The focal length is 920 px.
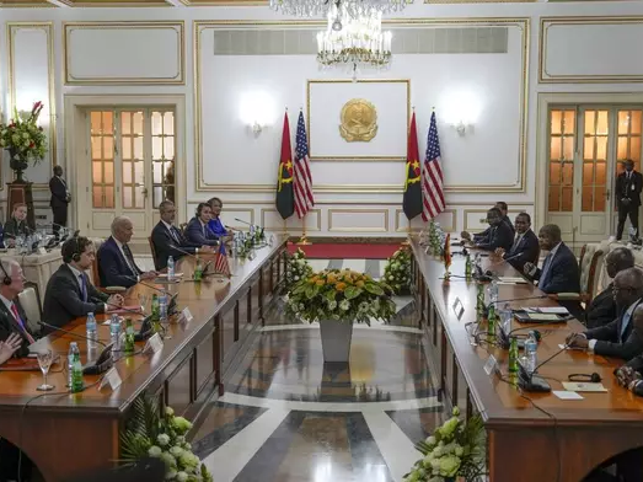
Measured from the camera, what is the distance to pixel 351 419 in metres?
6.11

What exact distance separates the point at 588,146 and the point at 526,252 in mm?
6156

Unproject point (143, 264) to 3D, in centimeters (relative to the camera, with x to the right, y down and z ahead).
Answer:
(-259, 35, 1332)

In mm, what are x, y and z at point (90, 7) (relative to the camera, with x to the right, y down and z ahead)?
(-3638, -3667, 14437)

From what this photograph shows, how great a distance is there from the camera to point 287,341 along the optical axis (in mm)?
8425

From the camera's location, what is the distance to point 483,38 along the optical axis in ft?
46.6

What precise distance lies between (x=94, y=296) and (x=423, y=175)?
8687mm

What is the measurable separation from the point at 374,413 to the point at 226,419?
3.28 ft

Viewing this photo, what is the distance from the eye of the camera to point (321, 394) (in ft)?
22.0

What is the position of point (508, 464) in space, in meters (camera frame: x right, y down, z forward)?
(0.76, 0.90, 3.74)

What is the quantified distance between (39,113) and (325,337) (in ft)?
28.8

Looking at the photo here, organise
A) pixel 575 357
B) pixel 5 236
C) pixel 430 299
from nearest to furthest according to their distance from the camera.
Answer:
pixel 575 357 < pixel 430 299 < pixel 5 236

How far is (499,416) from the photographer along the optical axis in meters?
3.75

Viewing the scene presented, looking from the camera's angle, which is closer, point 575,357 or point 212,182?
point 575,357

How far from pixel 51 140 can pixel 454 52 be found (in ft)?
21.4

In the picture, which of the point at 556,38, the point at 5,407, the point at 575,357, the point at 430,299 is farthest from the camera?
the point at 556,38

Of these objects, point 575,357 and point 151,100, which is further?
point 151,100

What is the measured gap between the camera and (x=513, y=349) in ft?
14.6

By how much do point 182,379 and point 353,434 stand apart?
1.16m

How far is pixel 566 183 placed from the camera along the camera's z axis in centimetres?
1472

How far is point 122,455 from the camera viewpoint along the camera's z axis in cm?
390

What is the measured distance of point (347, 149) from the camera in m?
14.6

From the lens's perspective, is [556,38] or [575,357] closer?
[575,357]
